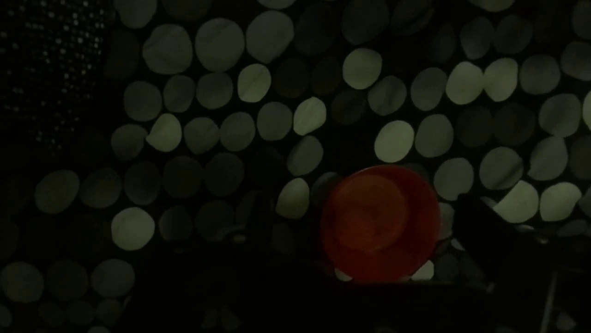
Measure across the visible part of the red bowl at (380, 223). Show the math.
Actual size ≈ 12.0 cm
Edges: (320, 226), (440, 221)
Size in the image = √((440 - 320)² + (226 - 221)²) = 120 px
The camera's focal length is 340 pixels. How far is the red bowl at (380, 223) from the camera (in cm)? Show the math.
Depth = focal length · actual size / size in the image = 340 · 12.0 / 120 = 34.0 cm
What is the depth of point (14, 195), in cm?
37.1
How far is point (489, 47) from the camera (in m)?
0.35
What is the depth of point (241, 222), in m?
0.37
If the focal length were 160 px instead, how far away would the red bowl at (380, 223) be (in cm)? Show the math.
Depth = focal length · actual size / size in the image = 160 · 12.0 / 120 = 16.0 cm
